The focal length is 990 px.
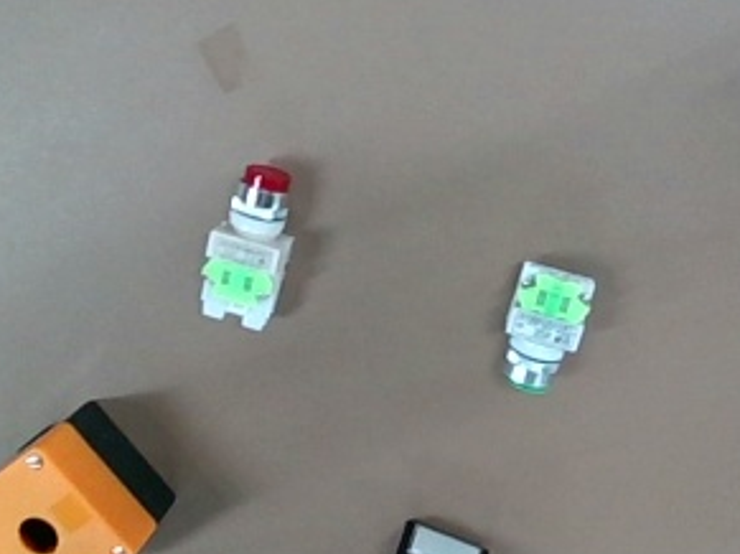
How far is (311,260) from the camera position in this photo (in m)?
0.528

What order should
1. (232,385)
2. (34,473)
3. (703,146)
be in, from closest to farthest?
(703,146)
(34,473)
(232,385)

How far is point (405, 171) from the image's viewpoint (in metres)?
0.506

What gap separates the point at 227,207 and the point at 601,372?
21.6 centimetres

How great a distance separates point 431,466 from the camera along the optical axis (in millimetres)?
550

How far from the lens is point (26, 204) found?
1.789 feet

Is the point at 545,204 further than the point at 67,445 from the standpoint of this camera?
No

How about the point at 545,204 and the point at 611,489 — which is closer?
the point at 545,204

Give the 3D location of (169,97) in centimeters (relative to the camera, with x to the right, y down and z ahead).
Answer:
(-10.1, -9.2, 51.6)

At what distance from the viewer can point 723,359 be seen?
505 millimetres

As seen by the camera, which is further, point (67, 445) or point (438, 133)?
point (67, 445)

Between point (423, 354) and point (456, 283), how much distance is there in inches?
1.74

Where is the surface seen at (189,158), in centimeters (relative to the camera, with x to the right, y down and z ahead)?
(-9.2, -6.1, 52.3)

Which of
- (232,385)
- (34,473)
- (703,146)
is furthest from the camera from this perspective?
(232,385)

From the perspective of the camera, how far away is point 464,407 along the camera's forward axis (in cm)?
53.7

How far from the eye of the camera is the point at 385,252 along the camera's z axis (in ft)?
1.705

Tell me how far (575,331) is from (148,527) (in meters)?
0.252

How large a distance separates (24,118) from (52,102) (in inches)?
0.71

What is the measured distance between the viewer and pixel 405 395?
0.541 m

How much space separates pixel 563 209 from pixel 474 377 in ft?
0.341

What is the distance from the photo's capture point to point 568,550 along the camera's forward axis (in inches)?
21.68

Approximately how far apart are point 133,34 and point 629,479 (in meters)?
0.351

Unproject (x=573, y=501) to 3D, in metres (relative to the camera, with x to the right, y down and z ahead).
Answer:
(0.114, 0.126, 0.542)
